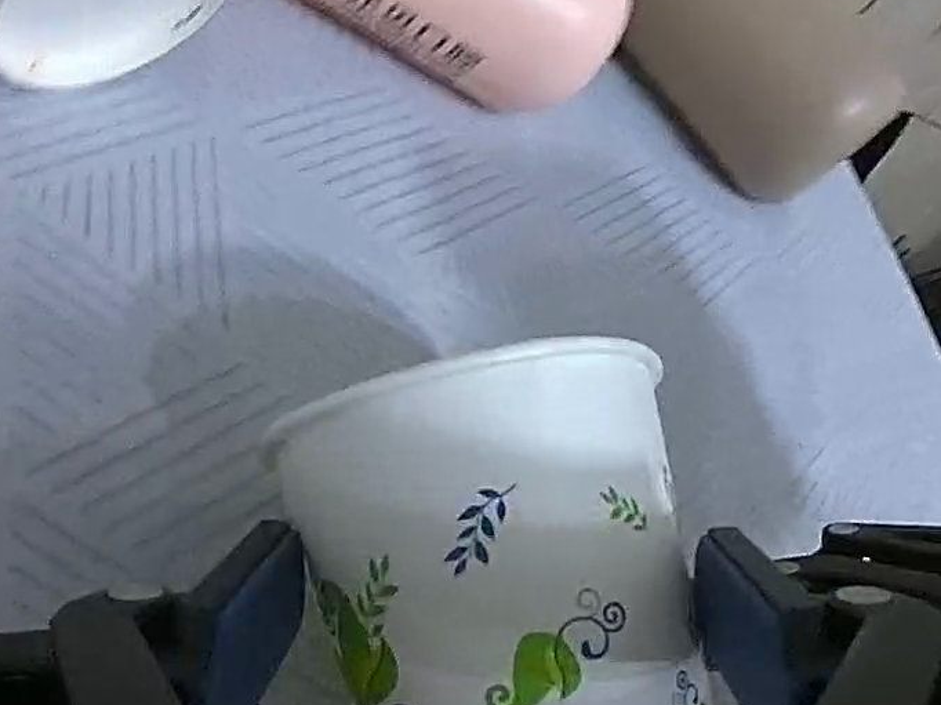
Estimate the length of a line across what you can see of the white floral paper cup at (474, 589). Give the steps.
Real size ≈ 5.2 cm
Endpoints: (319, 613), (683, 557)
Apparent size = √((683 - 319)² + (613 - 557)²) = 368 px
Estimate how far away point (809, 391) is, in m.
0.326
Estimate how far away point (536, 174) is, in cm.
30.5
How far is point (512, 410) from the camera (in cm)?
13.3
